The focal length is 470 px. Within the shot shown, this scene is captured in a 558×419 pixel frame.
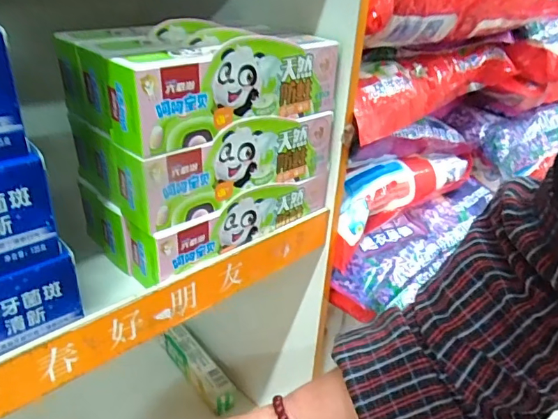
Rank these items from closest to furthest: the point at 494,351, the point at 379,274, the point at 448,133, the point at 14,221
the point at 14,221 < the point at 494,351 < the point at 379,274 < the point at 448,133

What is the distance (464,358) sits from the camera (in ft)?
0.991

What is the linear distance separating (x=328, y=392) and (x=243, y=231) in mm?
134

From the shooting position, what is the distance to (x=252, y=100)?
0.968 ft

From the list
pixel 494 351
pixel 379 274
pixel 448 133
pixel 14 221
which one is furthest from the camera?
pixel 448 133

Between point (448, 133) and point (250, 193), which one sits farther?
point (448, 133)

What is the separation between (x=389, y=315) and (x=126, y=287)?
0.188 metres

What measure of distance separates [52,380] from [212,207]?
13.4 cm

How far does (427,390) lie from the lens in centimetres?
30.6

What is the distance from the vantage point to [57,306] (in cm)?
25.7

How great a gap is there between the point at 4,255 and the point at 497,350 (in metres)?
0.282

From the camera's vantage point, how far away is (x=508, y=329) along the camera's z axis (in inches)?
11.45

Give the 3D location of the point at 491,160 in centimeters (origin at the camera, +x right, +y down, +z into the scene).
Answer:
(24.6, -5.7, 54.8)

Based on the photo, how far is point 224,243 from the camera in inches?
12.82

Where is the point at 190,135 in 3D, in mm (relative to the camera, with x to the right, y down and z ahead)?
(-51, -43, 273)

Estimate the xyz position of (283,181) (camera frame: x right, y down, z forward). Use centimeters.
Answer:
(0.3, -2.1, 34.3)

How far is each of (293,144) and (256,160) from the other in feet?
0.113

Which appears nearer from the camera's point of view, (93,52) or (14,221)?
(14,221)

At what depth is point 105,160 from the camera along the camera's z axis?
0.300 meters

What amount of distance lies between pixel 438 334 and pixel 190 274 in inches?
6.61

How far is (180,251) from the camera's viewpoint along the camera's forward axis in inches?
11.79

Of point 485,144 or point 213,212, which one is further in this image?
point 485,144

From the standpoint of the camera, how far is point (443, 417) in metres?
0.303
